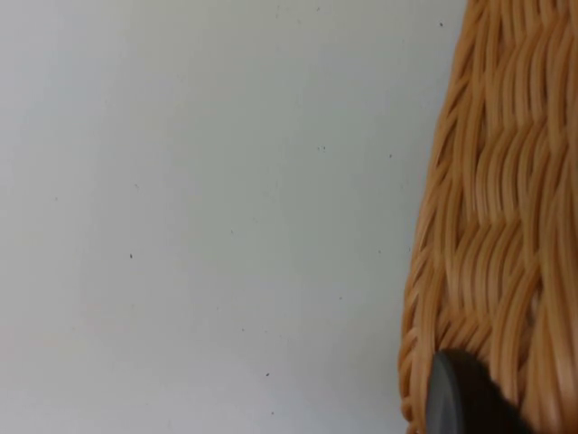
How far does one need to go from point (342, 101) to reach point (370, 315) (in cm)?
9.3

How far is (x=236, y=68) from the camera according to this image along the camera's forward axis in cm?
21.5

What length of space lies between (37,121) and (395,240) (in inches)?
5.96

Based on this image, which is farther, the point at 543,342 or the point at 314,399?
the point at 314,399

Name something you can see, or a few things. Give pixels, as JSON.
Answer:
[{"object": "basket", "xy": [492, 227]}]

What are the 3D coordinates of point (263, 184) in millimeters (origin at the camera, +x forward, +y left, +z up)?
(220, 12, 17)

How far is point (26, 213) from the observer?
182 millimetres

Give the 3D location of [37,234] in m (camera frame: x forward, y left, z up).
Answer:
(0.183, 0.083, -0.003)

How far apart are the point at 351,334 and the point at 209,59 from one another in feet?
0.413

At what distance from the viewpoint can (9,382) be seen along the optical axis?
0.179 metres

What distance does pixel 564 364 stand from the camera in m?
0.096

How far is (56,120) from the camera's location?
186 mm

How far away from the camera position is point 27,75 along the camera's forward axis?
182mm

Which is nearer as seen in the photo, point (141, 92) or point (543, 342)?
point (543, 342)

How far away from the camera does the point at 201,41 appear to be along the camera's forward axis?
209 millimetres

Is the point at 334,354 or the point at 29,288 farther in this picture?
the point at 334,354

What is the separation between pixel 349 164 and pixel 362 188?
1.3 centimetres

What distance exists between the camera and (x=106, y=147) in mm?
193
